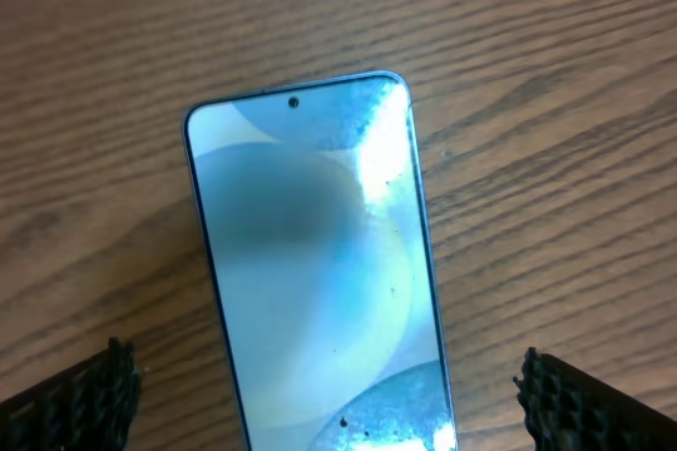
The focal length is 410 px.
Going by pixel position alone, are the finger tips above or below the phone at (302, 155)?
below
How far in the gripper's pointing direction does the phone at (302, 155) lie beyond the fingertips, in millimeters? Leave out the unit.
61
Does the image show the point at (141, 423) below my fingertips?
yes
